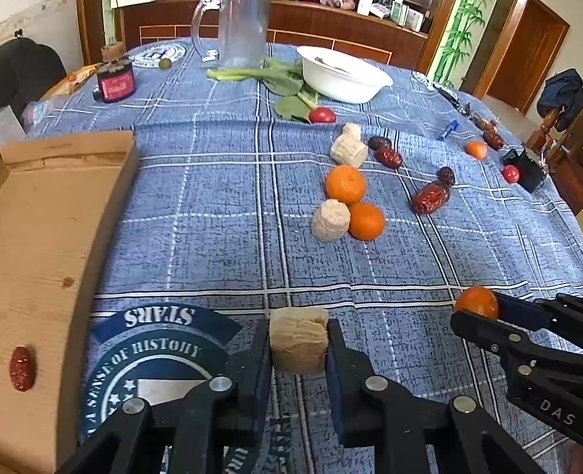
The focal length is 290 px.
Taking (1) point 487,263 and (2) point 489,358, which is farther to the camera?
(1) point 487,263

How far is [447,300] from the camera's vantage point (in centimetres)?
21.1

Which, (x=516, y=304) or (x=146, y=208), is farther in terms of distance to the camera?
(x=146, y=208)

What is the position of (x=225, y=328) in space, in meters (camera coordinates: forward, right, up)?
(0.176, -0.042, -0.058)

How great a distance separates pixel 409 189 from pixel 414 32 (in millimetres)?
811

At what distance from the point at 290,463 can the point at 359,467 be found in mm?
41

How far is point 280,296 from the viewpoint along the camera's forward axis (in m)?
0.195

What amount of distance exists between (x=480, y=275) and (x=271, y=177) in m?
0.223

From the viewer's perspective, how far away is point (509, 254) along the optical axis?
25.1 cm

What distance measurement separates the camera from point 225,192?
0.245 meters

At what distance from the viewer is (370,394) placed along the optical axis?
6.8 centimetres

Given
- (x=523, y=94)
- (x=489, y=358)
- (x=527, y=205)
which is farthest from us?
(x=523, y=94)

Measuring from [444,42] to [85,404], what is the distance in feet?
4.322

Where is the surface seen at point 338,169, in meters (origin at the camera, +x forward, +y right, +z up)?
(0.245, 0.040, 0.059)

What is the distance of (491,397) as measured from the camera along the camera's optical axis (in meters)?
0.159

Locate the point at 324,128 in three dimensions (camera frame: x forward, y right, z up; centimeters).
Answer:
(31.5, 3.7, 12.5)

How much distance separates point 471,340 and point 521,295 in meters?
0.148

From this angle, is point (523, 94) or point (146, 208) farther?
point (523, 94)

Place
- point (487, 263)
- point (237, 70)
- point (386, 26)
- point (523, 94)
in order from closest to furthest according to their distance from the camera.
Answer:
1. point (487, 263)
2. point (237, 70)
3. point (386, 26)
4. point (523, 94)

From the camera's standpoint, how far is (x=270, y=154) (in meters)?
0.291

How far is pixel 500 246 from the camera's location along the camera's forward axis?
0.258 m

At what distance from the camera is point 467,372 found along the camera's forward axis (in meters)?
0.173

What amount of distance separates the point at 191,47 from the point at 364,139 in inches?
16.77
